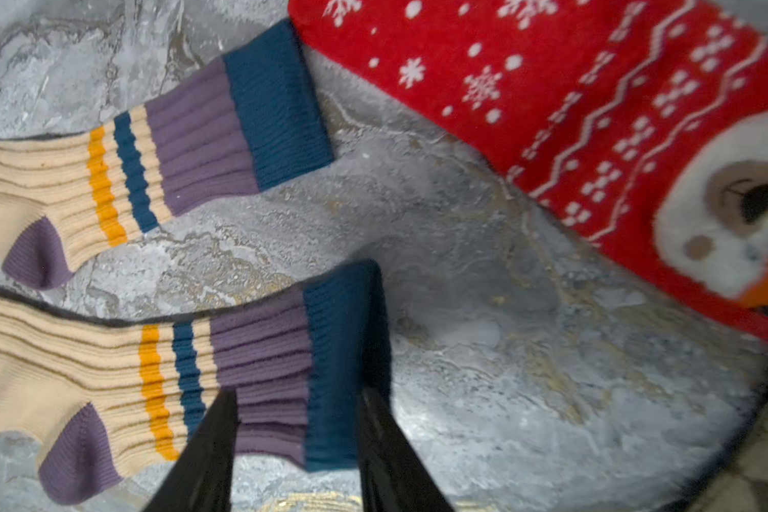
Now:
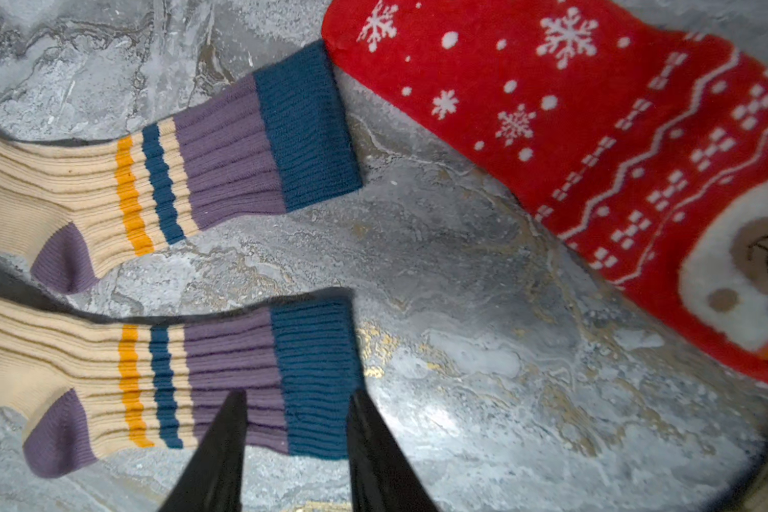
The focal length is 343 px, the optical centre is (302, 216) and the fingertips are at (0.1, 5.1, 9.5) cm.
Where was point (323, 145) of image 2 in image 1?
[293, 119]
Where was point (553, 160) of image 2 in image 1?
[520, 119]
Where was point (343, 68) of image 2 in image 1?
[311, 44]
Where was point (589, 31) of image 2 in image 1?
out of view
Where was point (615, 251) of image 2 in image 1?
[587, 205]
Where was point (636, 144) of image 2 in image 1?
[601, 95]
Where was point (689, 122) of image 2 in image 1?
[650, 68]
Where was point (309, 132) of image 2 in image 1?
[278, 108]
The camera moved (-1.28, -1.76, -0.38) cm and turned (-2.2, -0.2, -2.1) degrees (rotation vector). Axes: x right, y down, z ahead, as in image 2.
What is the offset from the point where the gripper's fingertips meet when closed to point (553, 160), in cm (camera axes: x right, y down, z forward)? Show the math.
Match in image 1: (520, 119)
Lens distortion: small
Without the rotation = (520, 119) rotated by (2.2, 0.2, 2.1) degrees = (528, 113)
Shift in y = 113 - 160 = -47 px
Pixels from centre = 113 - 216 = -103 px
Depth = (focal length * move down - pixels from centre * move ahead) / shift = (343 * (-1.76) - (-103) * (-0.38)) / (-47) = (-603.68 - 39.14) / (-47) = -642.82 / (-47) = 13.7 cm
Right of the camera = (x - centre x) * depth / focal length = (553 - 302) * 13.7 / 343 = 10.0 cm
Down from the camera = (y - centre y) * depth / focal length = (160 - 216) * 13.7 / 343 = -2.2 cm
From the fingertips = (right, down, depth) - fingertips = (10.0, -2.2, 13.7) - (0.1, 5.1, 9.5) = (9.9, -7.3, 4.2) cm
If I closed now, would that point be between the fingertips? no
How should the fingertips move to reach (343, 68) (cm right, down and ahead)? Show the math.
Match in image 1: (311, 44)
Lens distortion: small
Without the rotation = (311, 44) rotated by (2.2, 0.2, 2.1) degrees = (319, 28)
Shift in y = 28 - 68 = -40 px
Pixels from centre = 28 - 216 = -188 px
Depth = (focal length * move down - pixels from centre * move ahead) / shift = (343 * (-1.76) - (-188) * (-0.38)) / (-40) = (-603.68 - 71.44) / (-40) = -675.12 / (-40) = 16.9 cm
Right of the camera: about 2.0 cm
Down from the camera: about -6.8 cm
From the fingertips = (right, down, depth) - fingertips = (2.0, -6.8, 16.9) - (0.1, 5.1, 9.5) = (1.9, -11.9, 7.4) cm
If I closed now, would that point be between the fingertips? no
